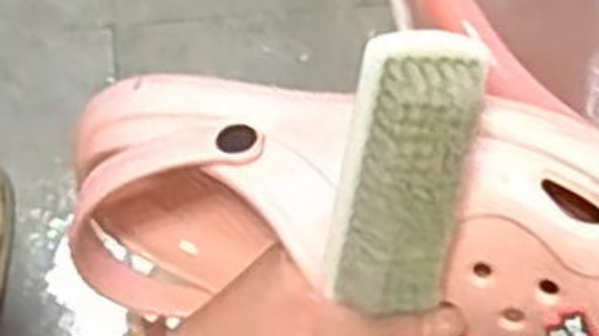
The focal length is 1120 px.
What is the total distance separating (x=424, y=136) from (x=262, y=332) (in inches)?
3.64

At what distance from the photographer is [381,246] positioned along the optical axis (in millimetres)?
371

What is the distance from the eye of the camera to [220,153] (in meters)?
0.423

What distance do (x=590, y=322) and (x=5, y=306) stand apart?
518mm

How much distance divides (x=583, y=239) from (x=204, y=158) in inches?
5.56

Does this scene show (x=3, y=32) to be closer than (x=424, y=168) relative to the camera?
No

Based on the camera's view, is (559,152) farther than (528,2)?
No

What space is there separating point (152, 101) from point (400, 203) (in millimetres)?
136

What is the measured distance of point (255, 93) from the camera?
444 mm

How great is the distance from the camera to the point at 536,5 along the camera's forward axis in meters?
0.582

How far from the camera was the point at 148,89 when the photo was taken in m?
0.459

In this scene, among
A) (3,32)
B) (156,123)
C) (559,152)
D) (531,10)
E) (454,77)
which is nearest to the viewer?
(454,77)

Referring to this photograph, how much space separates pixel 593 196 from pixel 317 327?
4.20 inches

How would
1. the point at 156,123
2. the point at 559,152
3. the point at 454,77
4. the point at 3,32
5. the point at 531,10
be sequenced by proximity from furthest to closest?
the point at 3,32
the point at 531,10
the point at 156,123
the point at 559,152
the point at 454,77

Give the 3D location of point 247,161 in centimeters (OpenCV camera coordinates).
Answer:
(-2.0, -0.2, 42.1)

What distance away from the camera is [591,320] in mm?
398

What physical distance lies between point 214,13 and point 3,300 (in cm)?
27.0

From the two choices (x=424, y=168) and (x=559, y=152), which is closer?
(x=424, y=168)

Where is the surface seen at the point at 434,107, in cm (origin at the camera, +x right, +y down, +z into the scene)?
(4.2, -1.9, 34.7)

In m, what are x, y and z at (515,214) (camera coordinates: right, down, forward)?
(0.076, 0.016, 0.396)

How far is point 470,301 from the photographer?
0.413 meters

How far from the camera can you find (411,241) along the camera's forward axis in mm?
370

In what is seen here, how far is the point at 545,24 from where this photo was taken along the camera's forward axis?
0.582m
